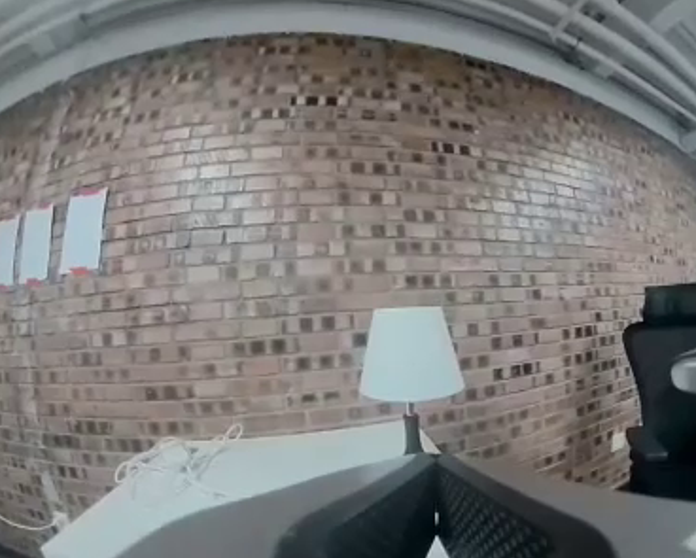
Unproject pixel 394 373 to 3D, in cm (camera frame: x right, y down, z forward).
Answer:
(7.8, 16.9, 48.6)

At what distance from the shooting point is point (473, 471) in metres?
0.079

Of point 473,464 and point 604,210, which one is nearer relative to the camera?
point 473,464

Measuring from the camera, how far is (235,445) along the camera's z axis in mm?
799

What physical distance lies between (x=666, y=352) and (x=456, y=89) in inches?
57.41

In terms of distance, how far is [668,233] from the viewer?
3.547 ft

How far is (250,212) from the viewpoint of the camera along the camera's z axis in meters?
0.992

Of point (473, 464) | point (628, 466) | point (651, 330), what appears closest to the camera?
point (473, 464)

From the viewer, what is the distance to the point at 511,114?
1.120 metres

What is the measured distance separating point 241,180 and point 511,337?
114.6 cm

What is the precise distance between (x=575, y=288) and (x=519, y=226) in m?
0.398

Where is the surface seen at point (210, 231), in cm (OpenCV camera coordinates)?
(-46.7, -16.3, 97.9)

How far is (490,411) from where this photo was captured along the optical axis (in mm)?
891

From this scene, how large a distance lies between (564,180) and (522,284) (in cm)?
61.4

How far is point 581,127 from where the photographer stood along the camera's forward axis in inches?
45.21

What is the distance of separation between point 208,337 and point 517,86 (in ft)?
5.753

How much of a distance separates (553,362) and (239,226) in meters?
1.305

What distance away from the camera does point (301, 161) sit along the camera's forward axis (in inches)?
40.48

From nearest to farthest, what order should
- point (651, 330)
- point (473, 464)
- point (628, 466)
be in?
1. point (473, 464)
2. point (651, 330)
3. point (628, 466)

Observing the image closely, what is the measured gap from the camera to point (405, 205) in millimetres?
1014

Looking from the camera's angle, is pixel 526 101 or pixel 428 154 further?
pixel 526 101

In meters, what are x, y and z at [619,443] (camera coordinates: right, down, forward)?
(1.324, 0.827, 0.851)

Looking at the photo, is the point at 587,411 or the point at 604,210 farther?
the point at 604,210
